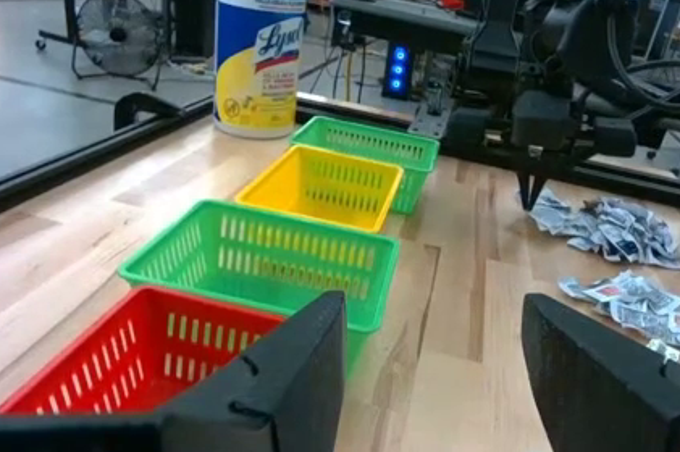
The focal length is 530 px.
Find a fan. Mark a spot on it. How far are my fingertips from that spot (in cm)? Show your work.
Where the fingertips would meet: at (439, 313), depth ≈ 11.0 cm
Fan: at (118, 25), depth ≈ 316.1 cm
Ahead = object depth - fingertip depth = 316.1 - 11.0 = 305.1 cm
Right of the fingertips ≈ -166.7 cm
Down from the fingertips ≈ -122.0 cm
Distance = √(ahead² + right² + down²) = √(305.1² + (-166.7)² + (-122.0)²) = 368.5 cm
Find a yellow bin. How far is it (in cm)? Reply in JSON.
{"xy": [330, 186], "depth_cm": 49.9}
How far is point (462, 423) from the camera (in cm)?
27.6
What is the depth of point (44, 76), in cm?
291.1
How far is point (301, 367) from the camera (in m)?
0.071
